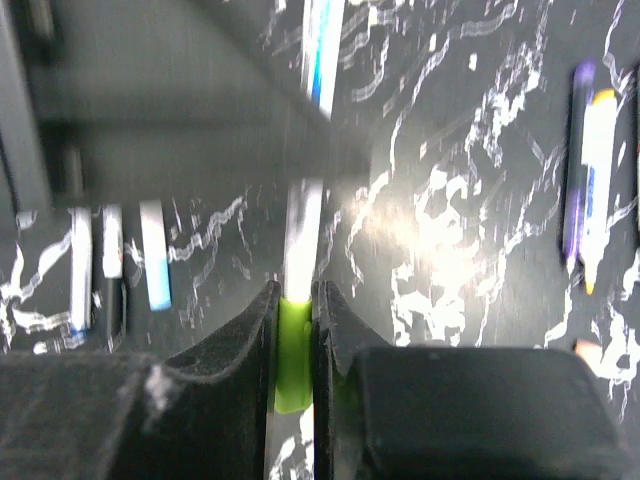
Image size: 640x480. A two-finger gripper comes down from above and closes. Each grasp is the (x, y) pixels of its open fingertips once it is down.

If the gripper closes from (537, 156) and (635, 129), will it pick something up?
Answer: Yes

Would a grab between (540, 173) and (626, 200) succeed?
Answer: Yes

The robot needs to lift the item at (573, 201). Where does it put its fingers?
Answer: [[538, 166], [630, 179]]

